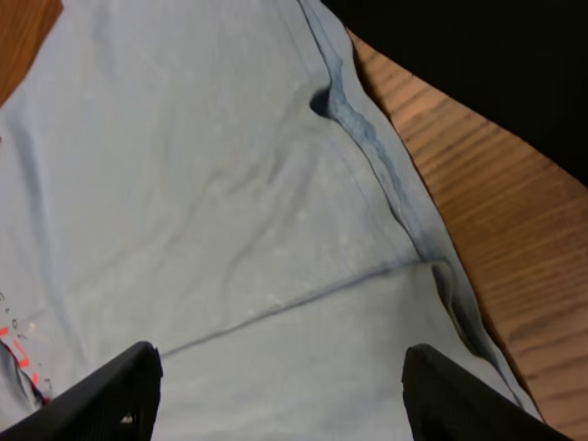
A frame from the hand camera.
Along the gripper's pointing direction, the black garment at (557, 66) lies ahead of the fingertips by 7 centimeters.
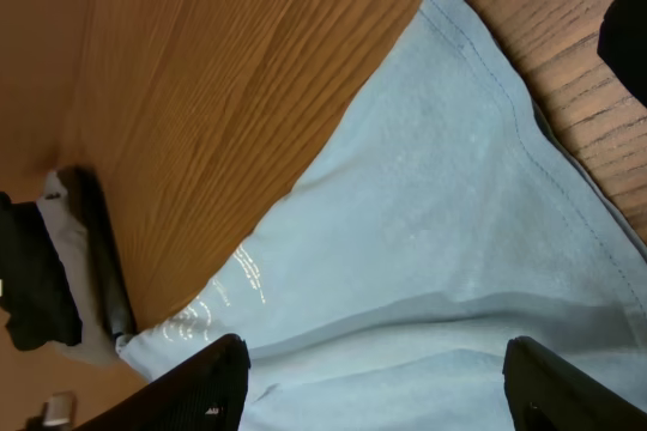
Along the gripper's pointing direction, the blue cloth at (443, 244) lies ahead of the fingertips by 11 centimeters.
